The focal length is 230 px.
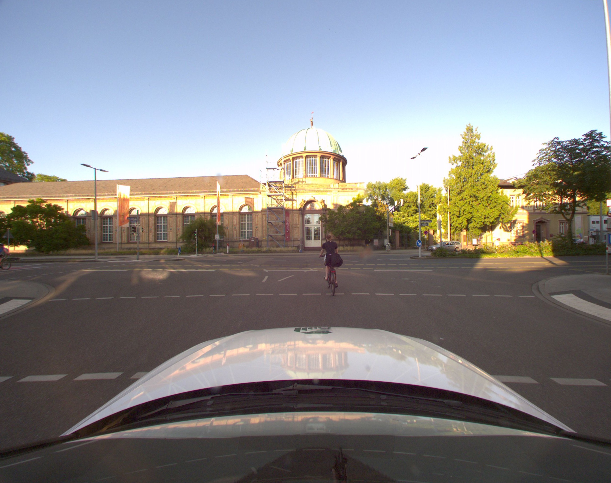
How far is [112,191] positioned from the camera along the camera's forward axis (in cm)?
4072

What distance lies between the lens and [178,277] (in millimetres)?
10970

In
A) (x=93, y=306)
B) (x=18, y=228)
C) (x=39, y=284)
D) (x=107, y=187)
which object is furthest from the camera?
(x=107, y=187)

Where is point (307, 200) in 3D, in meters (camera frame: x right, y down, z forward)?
(-0.29, -6.05, 35.73)

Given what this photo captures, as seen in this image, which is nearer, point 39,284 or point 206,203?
point 39,284

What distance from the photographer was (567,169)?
1963 centimetres

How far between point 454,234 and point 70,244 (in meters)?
60.6

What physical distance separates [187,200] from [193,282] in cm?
3399

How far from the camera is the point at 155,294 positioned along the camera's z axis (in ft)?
23.9

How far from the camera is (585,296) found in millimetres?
6200

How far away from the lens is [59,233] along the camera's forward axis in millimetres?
34823

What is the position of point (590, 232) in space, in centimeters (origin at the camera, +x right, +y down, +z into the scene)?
(4620, -127, 3760)

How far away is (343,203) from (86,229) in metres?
44.1

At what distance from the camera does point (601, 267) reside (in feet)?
39.8

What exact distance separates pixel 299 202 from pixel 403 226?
1746cm

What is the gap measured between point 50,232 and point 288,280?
49357mm

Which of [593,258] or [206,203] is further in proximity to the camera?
[206,203]

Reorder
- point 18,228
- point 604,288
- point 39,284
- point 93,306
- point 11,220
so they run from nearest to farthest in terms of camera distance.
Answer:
point 93,306 < point 604,288 < point 39,284 < point 18,228 < point 11,220

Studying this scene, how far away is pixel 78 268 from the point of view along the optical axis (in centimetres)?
1559

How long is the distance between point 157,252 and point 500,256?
39655 millimetres

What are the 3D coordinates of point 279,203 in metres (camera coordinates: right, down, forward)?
(-4.88, -5.69, 36.45)

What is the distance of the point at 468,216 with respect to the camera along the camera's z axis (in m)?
35.4

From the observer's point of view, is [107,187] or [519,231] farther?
[107,187]
